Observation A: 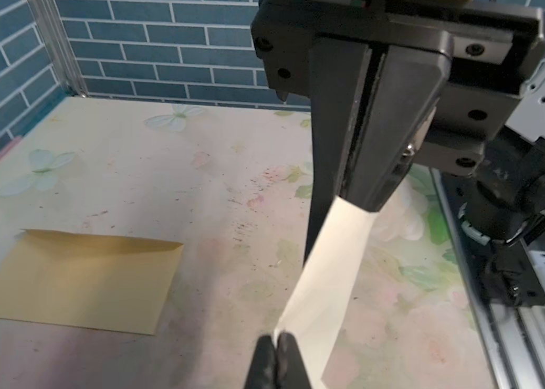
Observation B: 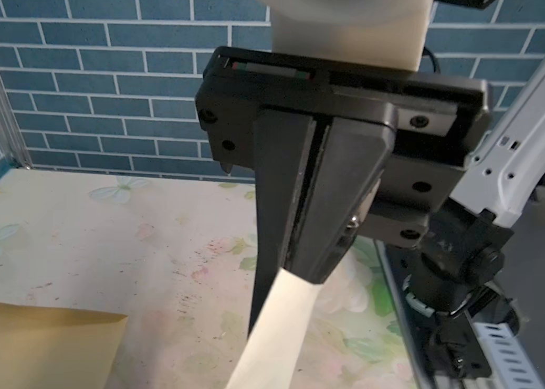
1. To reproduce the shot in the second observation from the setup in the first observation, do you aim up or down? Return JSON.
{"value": "up"}
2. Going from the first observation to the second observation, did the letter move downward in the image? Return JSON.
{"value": "yes"}
